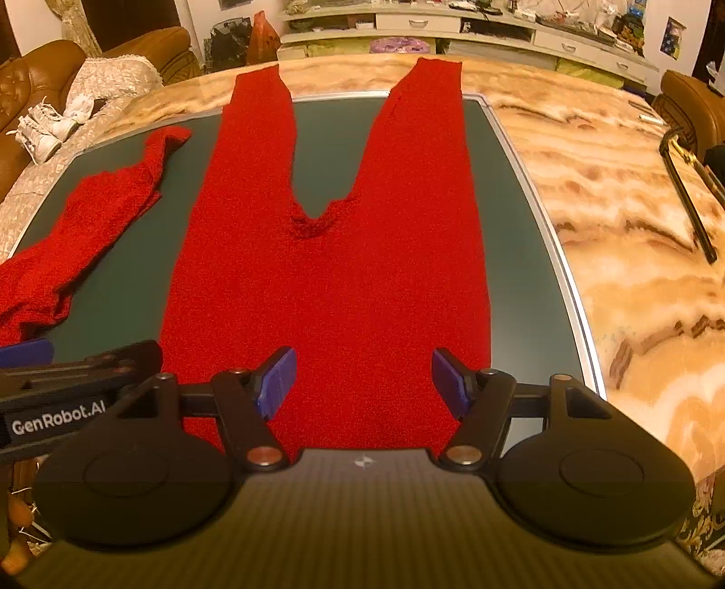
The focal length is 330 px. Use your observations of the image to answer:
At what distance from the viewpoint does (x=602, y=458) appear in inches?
1.79

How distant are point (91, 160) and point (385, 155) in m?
0.620

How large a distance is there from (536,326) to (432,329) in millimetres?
96

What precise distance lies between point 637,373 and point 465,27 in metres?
2.043

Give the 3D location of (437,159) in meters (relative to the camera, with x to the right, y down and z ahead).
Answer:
(0.091, -0.146, 0.395)

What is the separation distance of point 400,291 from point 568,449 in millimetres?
243

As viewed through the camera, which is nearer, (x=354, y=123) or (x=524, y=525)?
(x=524, y=525)

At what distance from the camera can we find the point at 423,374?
0.820ft

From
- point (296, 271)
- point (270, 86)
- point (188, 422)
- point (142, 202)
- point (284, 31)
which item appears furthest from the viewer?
point (284, 31)

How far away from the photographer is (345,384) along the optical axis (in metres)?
0.248

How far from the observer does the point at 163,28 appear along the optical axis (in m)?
1.615

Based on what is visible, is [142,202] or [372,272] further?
[142,202]

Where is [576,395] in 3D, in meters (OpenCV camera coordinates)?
(0.059, 0.033, 0.075)

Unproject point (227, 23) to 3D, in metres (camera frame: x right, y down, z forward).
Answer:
(-0.918, -1.695, 1.634)

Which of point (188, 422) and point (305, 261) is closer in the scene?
point (188, 422)

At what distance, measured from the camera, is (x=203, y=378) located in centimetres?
25.4

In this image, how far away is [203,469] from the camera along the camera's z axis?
0.156ft

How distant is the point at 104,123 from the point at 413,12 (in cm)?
166.6

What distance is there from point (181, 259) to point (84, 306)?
15.4cm

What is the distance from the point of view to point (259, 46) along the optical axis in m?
1.669

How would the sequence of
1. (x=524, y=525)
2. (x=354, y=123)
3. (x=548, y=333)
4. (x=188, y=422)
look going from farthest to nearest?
(x=354, y=123) → (x=548, y=333) → (x=188, y=422) → (x=524, y=525)

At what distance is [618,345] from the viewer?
0.260 m

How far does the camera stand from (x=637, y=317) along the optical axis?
0.274 metres
